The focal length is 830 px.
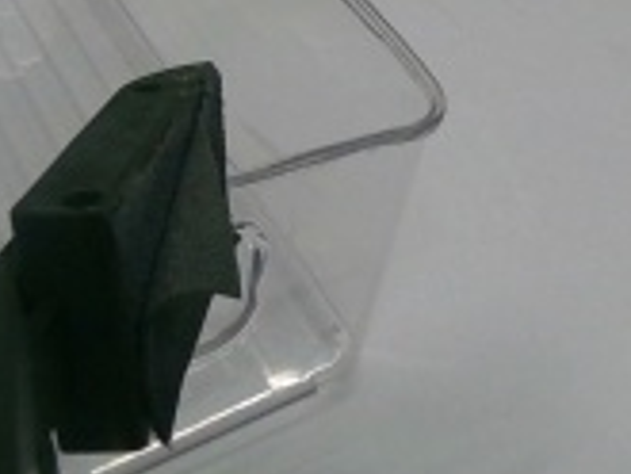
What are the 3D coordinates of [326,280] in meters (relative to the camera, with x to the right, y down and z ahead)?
(0.003, 0.008, 0.155)

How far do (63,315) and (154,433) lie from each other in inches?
0.63

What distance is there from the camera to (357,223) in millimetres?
144

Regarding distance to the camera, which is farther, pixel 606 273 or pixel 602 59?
pixel 602 59

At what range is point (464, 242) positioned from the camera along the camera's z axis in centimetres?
21.9

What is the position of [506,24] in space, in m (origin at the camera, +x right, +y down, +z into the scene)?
(0.071, -0.078, 0.295)

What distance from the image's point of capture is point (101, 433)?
85mm

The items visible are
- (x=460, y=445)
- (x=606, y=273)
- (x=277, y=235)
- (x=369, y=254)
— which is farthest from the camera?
(x=606, y=273)

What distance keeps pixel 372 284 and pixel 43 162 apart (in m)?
0.10

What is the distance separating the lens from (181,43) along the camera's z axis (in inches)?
10.24

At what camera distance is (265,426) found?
0.18 m

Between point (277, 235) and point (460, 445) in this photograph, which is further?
point (460, 445)

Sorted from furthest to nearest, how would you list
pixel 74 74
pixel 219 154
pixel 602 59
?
pixel 602 59 → pixel 74 74 → pixel 219 154

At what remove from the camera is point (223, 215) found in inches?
4.17

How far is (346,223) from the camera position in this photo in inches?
5.58

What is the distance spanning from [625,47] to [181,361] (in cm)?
25.5

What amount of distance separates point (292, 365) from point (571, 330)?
0.07 meters

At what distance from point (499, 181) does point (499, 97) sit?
4.0cm

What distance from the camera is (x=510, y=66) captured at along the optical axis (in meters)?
0.28

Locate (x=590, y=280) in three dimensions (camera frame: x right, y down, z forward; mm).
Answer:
(74, 12, 217)

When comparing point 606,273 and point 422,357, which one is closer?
point 422,357

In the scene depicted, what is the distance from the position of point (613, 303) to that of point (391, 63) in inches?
4.13

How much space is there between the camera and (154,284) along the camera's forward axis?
0.279 feet
